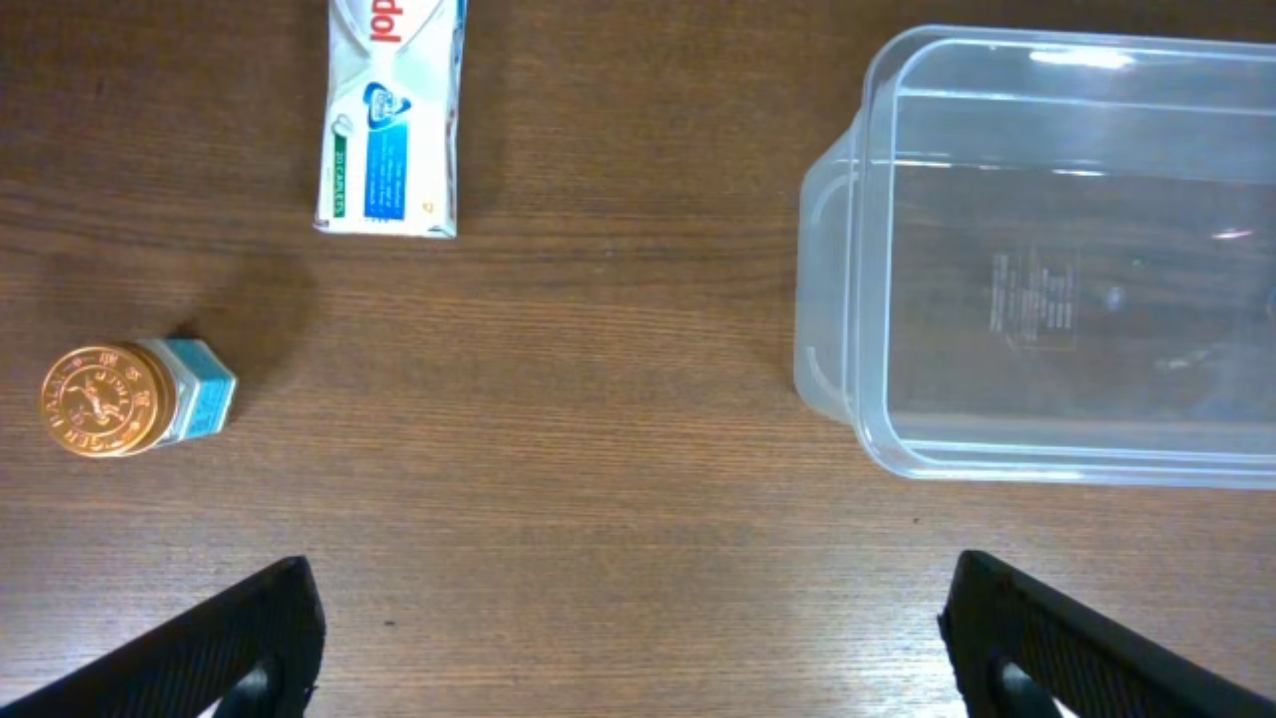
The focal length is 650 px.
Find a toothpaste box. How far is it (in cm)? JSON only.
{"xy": [387, 180], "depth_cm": 24.0}
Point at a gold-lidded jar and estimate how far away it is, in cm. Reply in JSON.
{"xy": [108, 395], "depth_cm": 21.4}
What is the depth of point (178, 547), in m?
0.268
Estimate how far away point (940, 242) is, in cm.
29.2
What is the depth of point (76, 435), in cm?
21.4
